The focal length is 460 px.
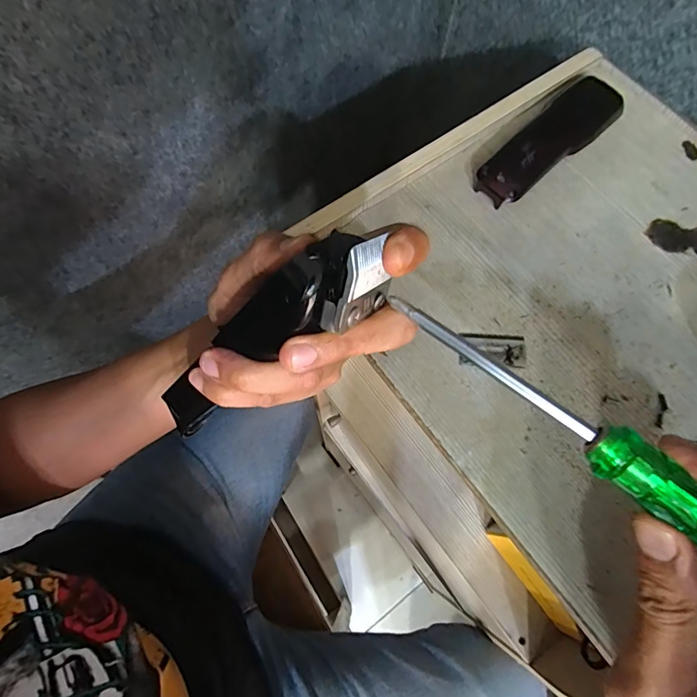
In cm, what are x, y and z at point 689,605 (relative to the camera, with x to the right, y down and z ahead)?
(12.1, 9.2, 16.4)

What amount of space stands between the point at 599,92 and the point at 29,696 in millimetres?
543

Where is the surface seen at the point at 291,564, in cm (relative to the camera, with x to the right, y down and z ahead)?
(-7.7, 29.3, 62.4)

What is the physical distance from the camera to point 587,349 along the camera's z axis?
11.25 inches

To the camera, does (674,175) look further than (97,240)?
No

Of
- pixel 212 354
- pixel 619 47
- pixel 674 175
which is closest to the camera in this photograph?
pixel 212 354

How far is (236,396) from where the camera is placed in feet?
0.749

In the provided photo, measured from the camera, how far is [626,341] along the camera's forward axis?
0.288m

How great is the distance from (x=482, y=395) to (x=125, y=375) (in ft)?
0.802

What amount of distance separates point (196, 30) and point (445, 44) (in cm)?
28.6

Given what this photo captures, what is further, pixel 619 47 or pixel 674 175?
pixel 619 47

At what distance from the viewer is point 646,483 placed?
171 millimetres

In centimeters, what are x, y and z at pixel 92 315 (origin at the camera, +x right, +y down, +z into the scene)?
(-32.0, -4.2, 57.5)

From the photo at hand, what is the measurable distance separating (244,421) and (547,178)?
0.449 metres

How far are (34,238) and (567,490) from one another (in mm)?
503

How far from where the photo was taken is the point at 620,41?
0.382 metres

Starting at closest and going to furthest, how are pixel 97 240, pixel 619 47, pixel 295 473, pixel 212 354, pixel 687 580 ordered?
1. pixel 687 580
2. pixel 212 354
3. pixel 619 47
4. pixel 97 240
5. pixel 295 473

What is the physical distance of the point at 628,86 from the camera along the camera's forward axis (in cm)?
36.0

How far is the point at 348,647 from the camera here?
0.533 m

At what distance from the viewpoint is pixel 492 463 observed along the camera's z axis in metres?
0.261

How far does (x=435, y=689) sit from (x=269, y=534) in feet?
0.888

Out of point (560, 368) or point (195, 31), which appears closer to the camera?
point (560, 368)

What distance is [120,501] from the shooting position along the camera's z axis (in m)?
0.515
